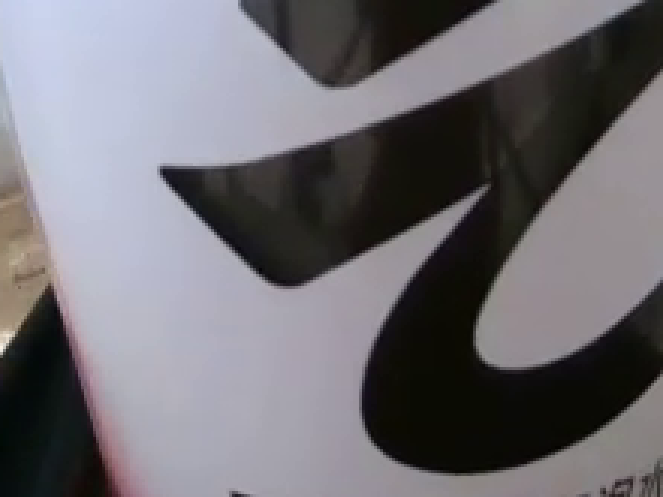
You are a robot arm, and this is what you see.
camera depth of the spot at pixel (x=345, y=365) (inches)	2.7
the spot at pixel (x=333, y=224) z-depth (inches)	2.5
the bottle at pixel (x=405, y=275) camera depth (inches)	2.5
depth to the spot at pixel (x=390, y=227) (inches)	2.5
